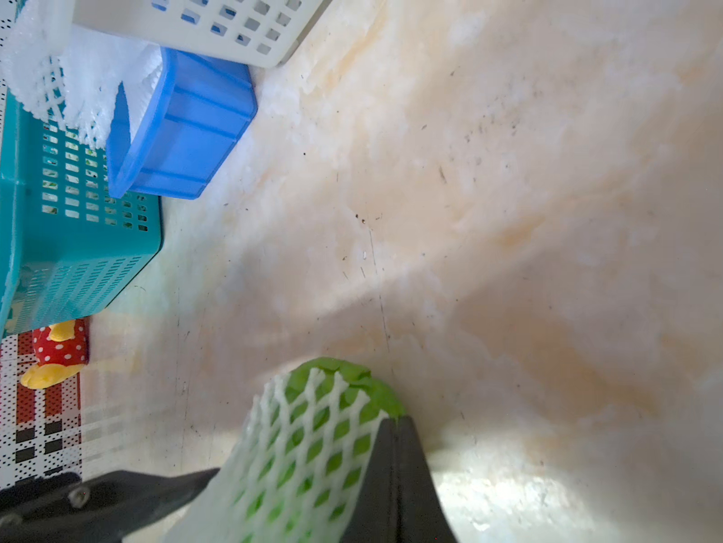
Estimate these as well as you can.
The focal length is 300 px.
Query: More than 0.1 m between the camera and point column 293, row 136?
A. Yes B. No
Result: A.
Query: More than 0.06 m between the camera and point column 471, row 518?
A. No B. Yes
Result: B.
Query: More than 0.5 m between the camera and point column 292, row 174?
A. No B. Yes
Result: A.
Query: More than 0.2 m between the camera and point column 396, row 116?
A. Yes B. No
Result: B.
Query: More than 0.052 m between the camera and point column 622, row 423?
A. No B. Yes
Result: B.
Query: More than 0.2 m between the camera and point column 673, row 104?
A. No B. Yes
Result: A.
